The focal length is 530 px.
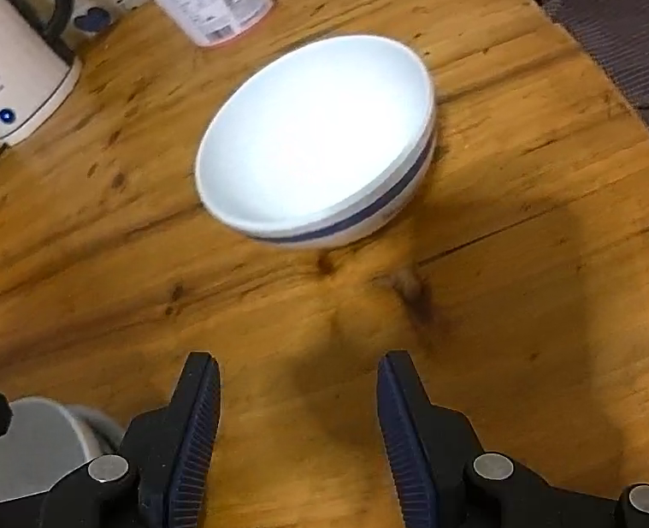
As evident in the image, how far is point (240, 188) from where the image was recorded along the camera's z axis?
0.760 ft

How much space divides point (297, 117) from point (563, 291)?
0.491 feet

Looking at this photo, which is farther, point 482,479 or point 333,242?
point 333,242

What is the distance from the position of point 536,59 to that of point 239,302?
0.212 meters

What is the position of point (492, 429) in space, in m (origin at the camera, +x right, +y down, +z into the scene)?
(0.063, 0.062, 0.183)

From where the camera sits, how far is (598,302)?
18.8cm

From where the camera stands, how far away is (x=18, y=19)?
459mm

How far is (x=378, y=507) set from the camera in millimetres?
185

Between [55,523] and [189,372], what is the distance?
51 millimetres

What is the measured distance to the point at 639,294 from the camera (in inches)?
7.15

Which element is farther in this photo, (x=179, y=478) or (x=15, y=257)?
(x=15, y=257)

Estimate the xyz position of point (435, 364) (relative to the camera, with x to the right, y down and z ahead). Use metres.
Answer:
(0.045, 0.040, 0.206)

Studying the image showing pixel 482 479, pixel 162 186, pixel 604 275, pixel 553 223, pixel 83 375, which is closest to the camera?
pixel 482 479

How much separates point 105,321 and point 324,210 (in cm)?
18.1

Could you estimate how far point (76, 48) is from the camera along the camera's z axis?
2.010 ft

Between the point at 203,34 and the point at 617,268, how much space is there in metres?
0.373

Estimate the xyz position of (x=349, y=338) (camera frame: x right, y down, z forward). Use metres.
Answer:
(0.011, 0.033, 0.229)

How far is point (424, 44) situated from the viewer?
0.313 meters

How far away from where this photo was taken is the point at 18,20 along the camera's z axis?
1.504 ft

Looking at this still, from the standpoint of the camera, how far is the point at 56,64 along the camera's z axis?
514mm

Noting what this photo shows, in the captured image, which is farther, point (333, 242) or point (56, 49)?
point (56, 49)

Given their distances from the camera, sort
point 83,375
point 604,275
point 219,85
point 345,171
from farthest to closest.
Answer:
point 219,85 → point 83,375 → point 345,171 → point 604,275

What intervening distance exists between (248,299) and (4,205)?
34.7cm
